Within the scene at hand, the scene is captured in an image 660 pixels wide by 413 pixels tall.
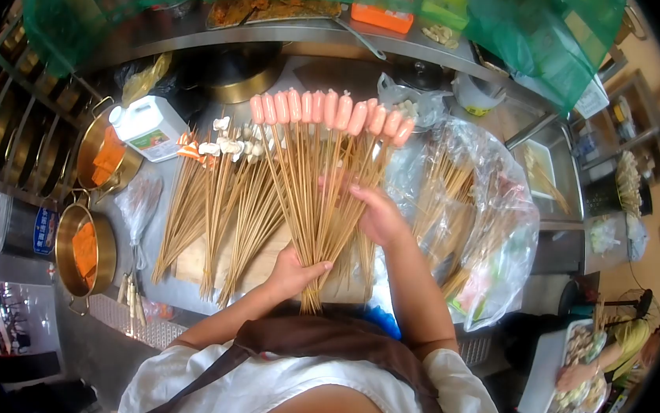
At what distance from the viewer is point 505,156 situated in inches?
22.11

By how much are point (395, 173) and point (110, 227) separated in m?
0.842

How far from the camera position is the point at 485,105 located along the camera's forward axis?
63.7 cm

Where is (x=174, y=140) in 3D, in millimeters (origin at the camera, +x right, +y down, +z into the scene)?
(-395, -166, 509)

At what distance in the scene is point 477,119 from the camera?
719 mm

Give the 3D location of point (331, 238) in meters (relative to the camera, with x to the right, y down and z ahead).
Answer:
(0.002, 0.052, 0.393)

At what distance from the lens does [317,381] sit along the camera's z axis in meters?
0.192

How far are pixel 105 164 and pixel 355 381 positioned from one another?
2.696ft

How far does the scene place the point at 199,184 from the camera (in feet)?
1.650

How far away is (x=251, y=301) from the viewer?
356 mm

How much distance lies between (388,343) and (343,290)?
0.882ft

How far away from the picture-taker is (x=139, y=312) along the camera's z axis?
0.458 m

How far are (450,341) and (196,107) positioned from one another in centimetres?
78.2

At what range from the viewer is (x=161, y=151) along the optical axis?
51.8 centimetres

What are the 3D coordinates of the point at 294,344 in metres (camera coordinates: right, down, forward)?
(-0.038, 0.154, 0.238)

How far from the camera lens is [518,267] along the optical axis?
0.426 m

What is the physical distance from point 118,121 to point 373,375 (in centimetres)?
66.2

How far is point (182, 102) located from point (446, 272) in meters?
0.814
